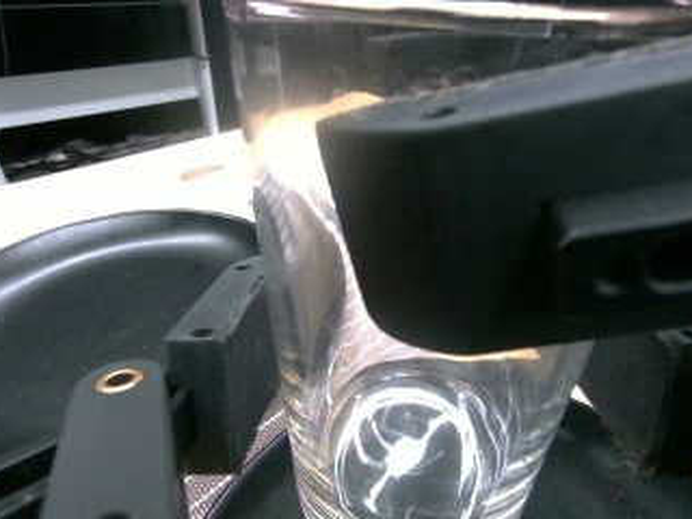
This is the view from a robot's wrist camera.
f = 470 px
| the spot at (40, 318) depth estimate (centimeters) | 28 |
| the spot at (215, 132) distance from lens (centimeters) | 192 |
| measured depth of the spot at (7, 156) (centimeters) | 177 |
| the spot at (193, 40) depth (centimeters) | 176 |
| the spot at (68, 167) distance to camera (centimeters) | 182 |
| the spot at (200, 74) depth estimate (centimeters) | 180 |
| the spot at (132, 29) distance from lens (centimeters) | 174 |
